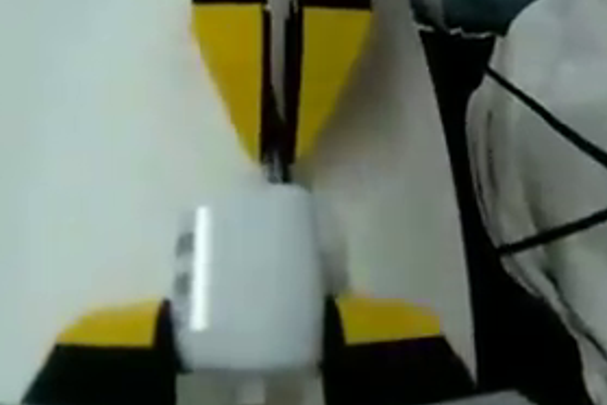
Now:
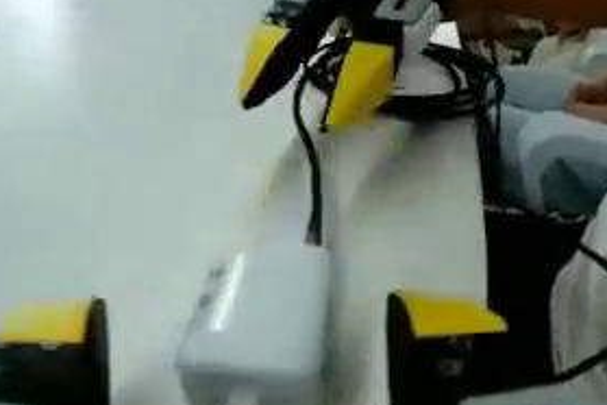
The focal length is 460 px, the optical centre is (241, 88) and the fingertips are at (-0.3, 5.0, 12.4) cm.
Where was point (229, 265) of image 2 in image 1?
[194, 227]
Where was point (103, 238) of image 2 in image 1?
[30, 146]
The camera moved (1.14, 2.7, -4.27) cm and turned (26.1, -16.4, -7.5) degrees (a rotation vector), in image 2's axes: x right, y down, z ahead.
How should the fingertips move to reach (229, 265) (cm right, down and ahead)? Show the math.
Match in image 1: (194, 227)
Lens distortion: small
With the camera's turn undone = (194, 227) rotated by (-26.1, 16.4, 7.5) degrees = (294, 517)
Shift in y = 517 - 265 = 252 px
Pixels from centre = 517 - 88 = 429 px
Depth = (focal length * move down - pixels from centre * move ahead) / shift = (460 * 2.7 - 429 * (-4.27)) / 252 = (1242 - (-1831.83)) / 252 = 3073.83 / 252 = 12.2 cm
Right of the camera: about -0.3 cm
Down from the camera: about 5.0 cm
Offset = (right, down, depth) - fingertips = (-0.3, 5.0, 12.2) - (-0.3, 5.0, 12.4) = (0.0, 0.0, -0.2) cm
Between the fingers? yes
